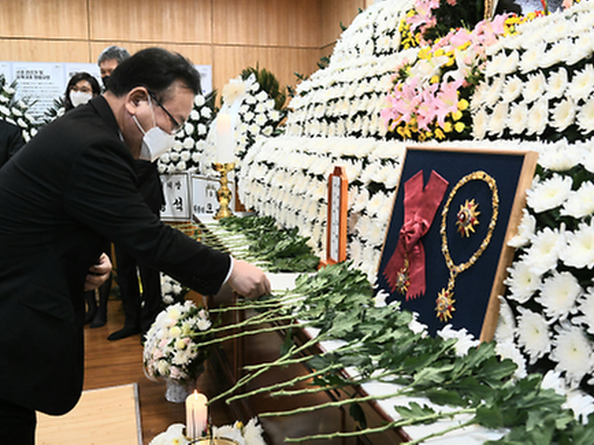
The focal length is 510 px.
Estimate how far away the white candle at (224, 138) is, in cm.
269.3
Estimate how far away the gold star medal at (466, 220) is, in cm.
111.2
